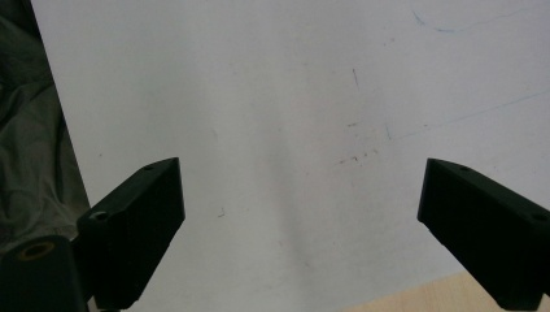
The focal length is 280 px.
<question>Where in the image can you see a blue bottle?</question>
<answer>blue bottle not visible</answer>
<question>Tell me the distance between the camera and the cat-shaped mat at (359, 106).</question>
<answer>no cat-shaped mat visible</answer>
